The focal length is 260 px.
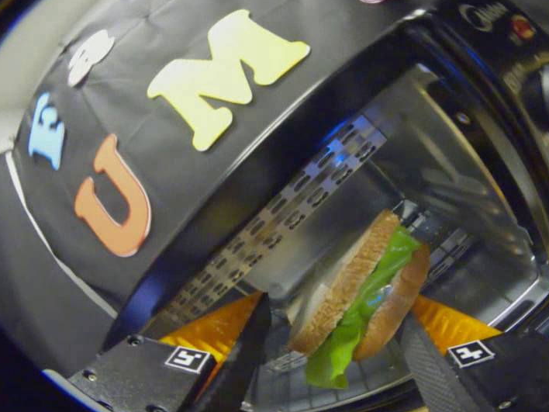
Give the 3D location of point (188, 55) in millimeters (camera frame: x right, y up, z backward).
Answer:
(-241, 416, -496)

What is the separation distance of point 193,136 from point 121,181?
0.834 feet

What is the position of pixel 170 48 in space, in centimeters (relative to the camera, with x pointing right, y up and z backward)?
(-30.4, 45.8, -49.8)

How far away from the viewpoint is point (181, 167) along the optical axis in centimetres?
54.2

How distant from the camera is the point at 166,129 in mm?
538

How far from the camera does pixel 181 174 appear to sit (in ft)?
1.783

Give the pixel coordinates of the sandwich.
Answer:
(357, 298)

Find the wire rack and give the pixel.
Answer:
(381, 372)

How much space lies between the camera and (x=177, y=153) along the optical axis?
0.540 m

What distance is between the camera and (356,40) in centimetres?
40.5

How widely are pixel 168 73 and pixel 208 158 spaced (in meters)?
0.293

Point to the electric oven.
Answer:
[489, 166]

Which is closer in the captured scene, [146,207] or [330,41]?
[330,41]

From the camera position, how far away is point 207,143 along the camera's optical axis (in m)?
0.524

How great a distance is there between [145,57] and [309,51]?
0.465m

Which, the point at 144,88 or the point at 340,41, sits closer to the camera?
the point at 340,41

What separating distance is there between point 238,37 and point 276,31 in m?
0.093

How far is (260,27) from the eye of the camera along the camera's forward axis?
44.6 centimetres

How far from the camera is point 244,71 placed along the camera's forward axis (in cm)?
47.9
